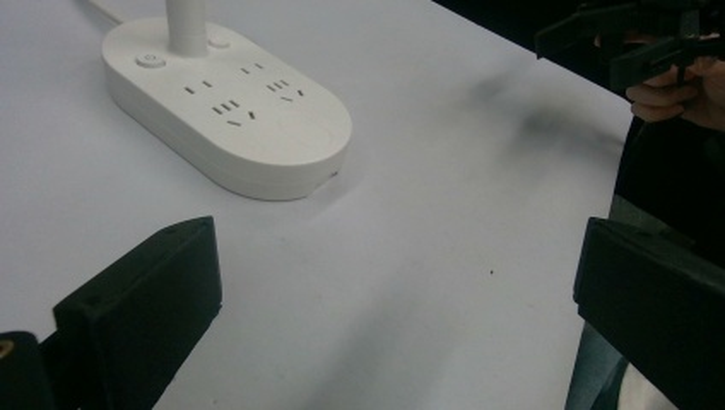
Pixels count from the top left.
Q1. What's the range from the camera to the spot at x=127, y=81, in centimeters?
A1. 21.5 cm

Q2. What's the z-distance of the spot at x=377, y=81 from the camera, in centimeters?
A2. 35.2 cm

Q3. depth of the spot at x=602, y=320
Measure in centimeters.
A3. 7.9 cm

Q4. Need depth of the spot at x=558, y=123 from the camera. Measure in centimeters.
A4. 39.9 cm

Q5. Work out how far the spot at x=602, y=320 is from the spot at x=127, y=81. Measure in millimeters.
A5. 252 mm

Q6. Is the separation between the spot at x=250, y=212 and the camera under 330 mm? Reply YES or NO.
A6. YES

